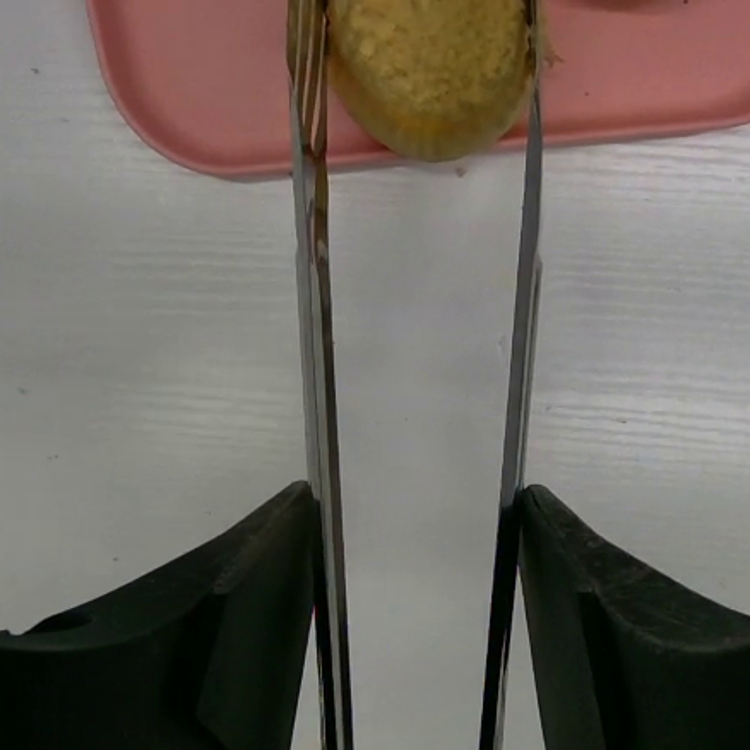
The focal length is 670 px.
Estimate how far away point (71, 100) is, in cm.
20.4
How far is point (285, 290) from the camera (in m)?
0.225
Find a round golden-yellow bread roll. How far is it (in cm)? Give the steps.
Pixel: (434, 69)
Edges: (329, 81), (531, 81)
Span in pixels = 531 - 329 = 202 px
Real span ≈ 5.3 cm
Depth = focal length * real span / span in pixels = 670 * 5.3 / 202 = 17.6 cm
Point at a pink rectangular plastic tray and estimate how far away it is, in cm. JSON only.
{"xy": [184, 86], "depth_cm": 20.3}
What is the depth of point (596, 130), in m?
0.215
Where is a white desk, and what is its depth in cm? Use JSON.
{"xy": [117, 428], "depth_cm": 23.6}
